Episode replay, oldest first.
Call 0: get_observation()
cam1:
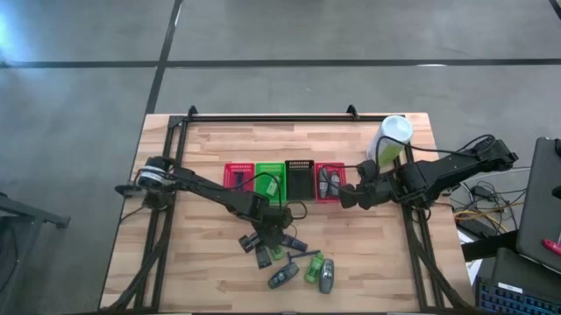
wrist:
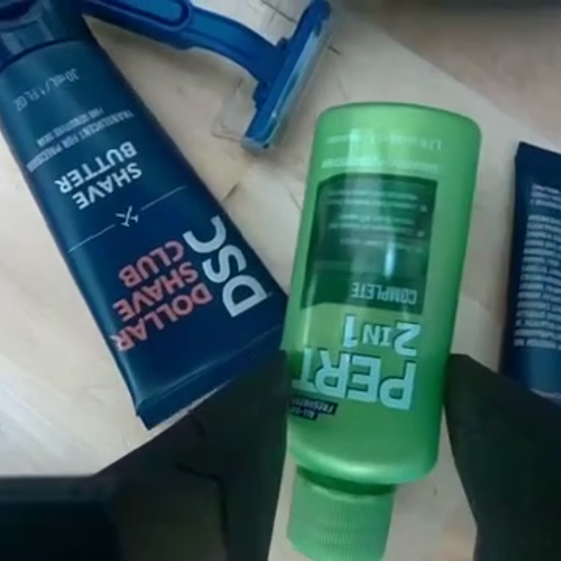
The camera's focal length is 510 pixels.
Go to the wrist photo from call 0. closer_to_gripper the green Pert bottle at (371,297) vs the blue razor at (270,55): The green Pert bottle
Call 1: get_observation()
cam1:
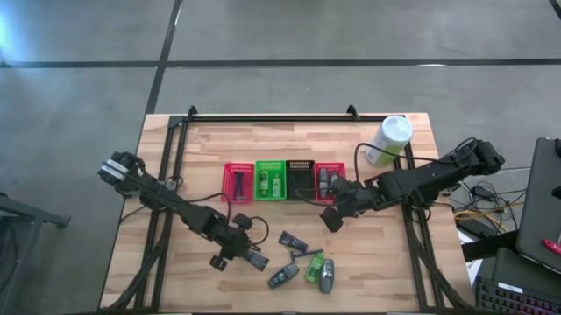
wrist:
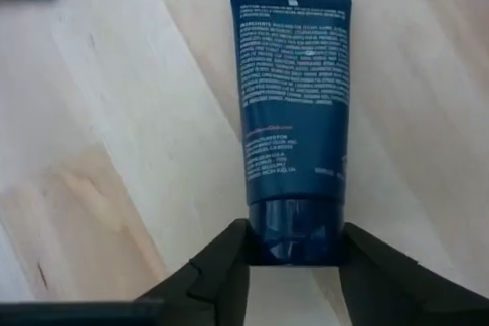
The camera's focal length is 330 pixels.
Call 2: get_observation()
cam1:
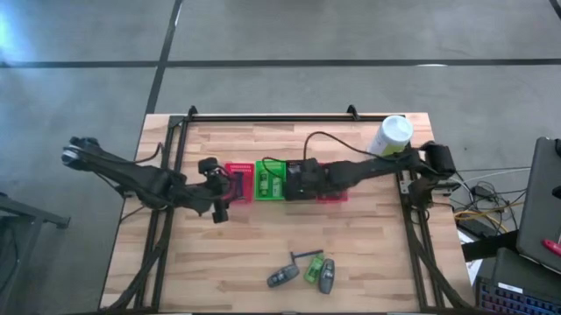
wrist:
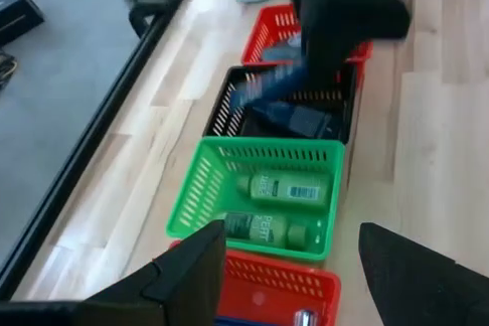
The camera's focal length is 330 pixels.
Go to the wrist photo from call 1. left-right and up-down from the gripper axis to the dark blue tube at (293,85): Left by 1 mm, up by 48 mm
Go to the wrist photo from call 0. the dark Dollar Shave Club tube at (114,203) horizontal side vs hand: Left
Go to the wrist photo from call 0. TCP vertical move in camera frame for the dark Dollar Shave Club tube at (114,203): Up
